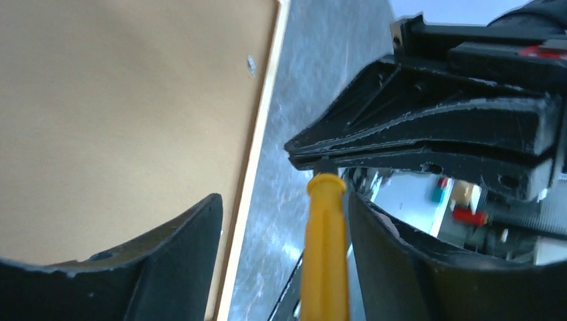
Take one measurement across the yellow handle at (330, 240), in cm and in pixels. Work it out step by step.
Real size ≈ 1.7 cm
Endpoints: (305, 240), (346, 240)
Size in the image = 346 - 305 = 41 px
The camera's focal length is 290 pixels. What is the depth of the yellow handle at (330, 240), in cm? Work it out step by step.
Distance = focal length × real size / size in the image = 290 × 1.7 / 41 = 12.0 cm
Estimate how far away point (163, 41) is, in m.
0.283
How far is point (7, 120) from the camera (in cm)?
20.9
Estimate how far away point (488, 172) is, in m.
0.131
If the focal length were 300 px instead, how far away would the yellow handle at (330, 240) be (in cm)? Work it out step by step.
Distance = focal length × real size / size in the image = 300 × 1.7 / 41 = 12.4 cm
